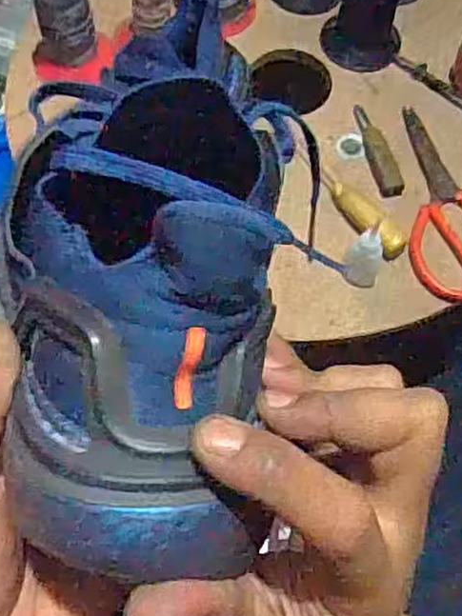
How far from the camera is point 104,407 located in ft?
0.632

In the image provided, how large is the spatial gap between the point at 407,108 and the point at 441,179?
8.6cm

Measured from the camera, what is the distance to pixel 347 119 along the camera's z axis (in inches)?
26.79

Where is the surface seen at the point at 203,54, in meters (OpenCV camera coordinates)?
(-0.022, -0.209, 0.594)

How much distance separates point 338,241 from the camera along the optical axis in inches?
24.83

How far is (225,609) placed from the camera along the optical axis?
0.204m

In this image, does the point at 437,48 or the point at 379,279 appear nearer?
the point at 379,279

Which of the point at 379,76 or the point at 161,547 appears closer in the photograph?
the point at 161,547

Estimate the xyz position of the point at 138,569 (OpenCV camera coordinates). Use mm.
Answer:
(-26, 74, 196)

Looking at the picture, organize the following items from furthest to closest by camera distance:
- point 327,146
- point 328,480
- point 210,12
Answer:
point 327,146, point 210,12, point 328,480

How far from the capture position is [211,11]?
23.23 inches

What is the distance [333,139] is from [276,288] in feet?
0.558

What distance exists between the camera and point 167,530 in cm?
19.5

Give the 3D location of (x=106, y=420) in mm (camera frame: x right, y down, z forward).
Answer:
(-34, 31, 193)

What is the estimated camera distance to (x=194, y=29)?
1.920 ft

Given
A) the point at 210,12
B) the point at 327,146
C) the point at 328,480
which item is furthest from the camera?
the point at 327,146

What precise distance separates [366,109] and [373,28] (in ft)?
0.277

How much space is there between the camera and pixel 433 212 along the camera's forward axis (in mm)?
634

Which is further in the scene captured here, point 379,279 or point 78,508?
point 379,279

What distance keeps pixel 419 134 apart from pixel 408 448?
52.3cm

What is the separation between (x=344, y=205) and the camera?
627mm

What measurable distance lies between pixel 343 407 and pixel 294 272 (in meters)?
0.396

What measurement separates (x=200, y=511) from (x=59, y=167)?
115mm
